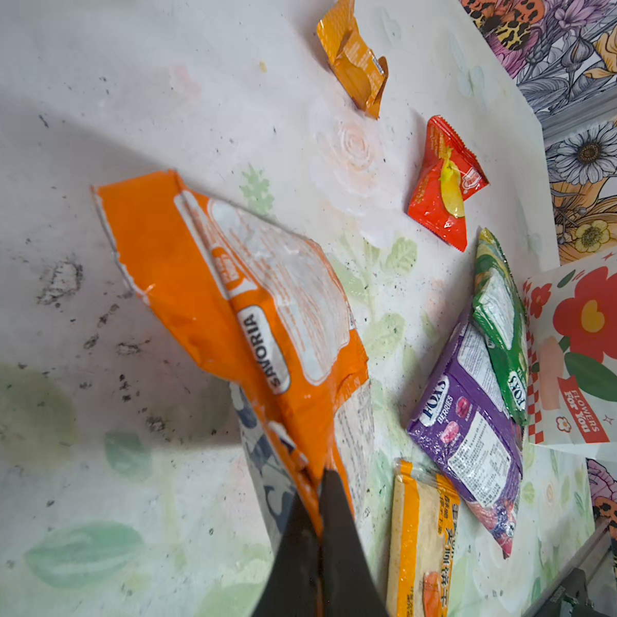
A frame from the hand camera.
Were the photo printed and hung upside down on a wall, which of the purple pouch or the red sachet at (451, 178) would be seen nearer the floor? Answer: The red sachet
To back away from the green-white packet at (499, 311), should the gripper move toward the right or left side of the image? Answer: Left
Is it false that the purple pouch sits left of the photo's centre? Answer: Yes
